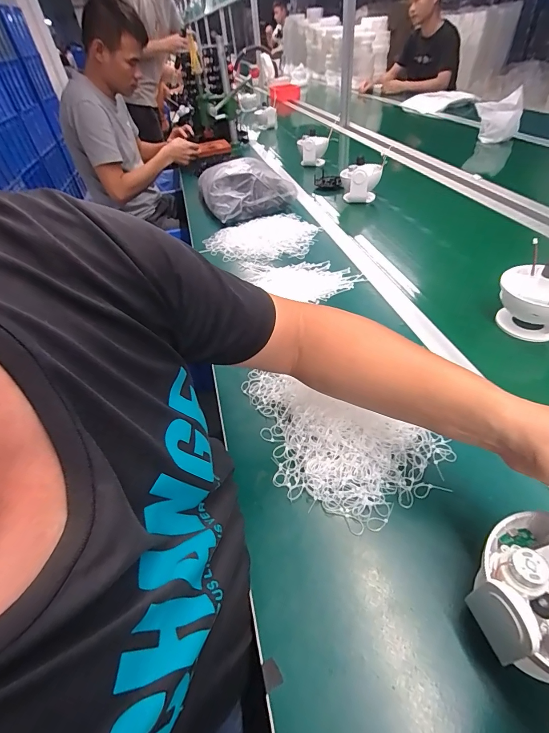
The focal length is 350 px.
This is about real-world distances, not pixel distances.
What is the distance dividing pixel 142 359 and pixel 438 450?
0.37 meters

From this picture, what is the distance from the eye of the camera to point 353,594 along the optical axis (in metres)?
0.35

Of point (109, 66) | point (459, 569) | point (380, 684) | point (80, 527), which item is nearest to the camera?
point (80, 527)

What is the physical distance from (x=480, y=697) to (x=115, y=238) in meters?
0.45

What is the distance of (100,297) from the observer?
22.7 cm

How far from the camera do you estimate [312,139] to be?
129.8cm

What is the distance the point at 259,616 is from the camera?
337mm

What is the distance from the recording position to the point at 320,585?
14.04 inches

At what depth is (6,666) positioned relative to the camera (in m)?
0.14

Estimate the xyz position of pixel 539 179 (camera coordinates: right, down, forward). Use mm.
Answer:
(997, -702, 1324)

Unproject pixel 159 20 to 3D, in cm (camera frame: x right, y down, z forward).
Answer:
(-63.1, -189.9, 193.2)

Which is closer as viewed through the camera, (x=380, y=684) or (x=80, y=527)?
(x=80, y=527)

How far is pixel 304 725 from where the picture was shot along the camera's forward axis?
276mm

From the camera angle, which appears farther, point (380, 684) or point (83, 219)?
point (380, 684)

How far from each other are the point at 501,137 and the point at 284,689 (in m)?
1.83

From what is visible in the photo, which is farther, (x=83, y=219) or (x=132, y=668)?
(x=83, y=219)

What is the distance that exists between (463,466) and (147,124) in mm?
2667

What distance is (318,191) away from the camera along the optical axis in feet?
3.86

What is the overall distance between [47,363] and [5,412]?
0.102ft

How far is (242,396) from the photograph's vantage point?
53.9 centimetres

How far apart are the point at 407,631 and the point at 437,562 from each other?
6.9 cm

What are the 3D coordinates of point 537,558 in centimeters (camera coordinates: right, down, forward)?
(19.5, 14.2, 26.1)

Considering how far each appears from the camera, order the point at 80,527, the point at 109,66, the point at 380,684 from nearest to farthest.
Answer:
1. the point at 80,527
2. the point at 380,684
3. the point at 109,66
